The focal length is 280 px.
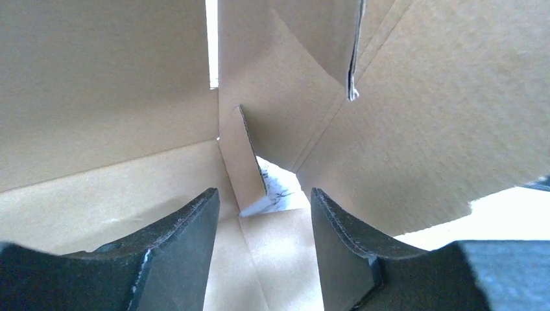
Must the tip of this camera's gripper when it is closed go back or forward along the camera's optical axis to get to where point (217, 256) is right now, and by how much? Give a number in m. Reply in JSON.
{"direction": "forward", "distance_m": 0.036}

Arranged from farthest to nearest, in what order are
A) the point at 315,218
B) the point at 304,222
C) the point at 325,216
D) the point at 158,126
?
the point at 304,222, the point at 158,126, the point at 315,218, the point at 325,216

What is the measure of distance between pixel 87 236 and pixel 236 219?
9.4 centimetres

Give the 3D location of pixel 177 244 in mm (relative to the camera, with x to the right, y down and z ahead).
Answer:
(-30, 26, 85)

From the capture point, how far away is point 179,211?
0.109 metres

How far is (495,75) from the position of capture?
0.068 metres

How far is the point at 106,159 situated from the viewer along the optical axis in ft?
0.619

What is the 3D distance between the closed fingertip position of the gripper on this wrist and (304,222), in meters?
0.070

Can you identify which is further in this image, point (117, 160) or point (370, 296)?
point (117, 160)

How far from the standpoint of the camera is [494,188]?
7.6 centimetres

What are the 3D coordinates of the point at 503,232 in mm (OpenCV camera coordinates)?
(196, 64, 241)

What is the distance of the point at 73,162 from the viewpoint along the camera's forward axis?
17.7 centimetres

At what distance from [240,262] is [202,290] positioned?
75 mm

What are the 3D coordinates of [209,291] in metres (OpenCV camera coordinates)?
(-0.043, 0.084, 0.176)

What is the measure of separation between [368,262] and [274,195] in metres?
0.151

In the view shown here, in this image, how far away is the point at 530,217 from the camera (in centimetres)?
25.3

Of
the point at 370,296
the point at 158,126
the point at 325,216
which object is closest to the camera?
the point at 370,296

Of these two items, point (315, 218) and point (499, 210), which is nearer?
point (315, 218)

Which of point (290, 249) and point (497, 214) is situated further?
point (497, 214)

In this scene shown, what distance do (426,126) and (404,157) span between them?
15mm

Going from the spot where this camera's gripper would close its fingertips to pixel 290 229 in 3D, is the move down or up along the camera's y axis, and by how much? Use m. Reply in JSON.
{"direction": "down", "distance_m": 0.032}

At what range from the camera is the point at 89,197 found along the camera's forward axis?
0.605 feet

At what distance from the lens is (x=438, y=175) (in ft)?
0.289

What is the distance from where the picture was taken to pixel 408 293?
4.8 cm

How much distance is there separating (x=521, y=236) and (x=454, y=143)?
24.0 cm

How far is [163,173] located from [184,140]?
1.11 inches

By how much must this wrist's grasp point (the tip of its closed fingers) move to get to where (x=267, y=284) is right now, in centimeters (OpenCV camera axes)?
(0.1, 6.4, 3.5)
